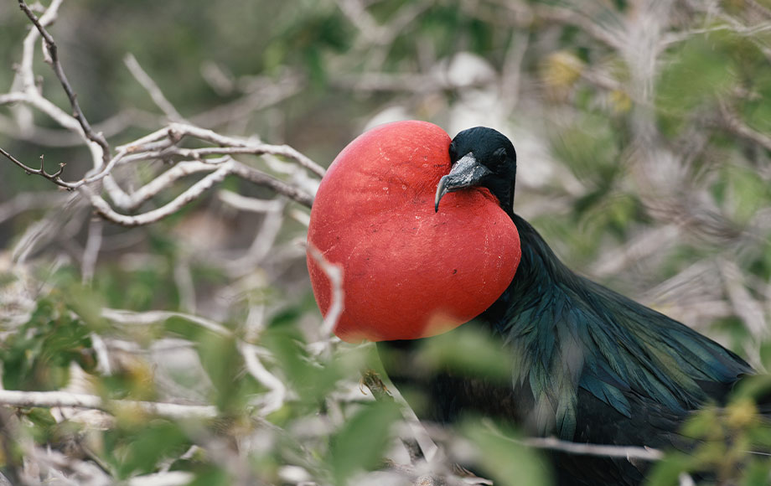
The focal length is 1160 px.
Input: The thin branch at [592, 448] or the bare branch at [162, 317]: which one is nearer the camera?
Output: thin branch
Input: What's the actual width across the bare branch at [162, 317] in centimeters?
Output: 1.1
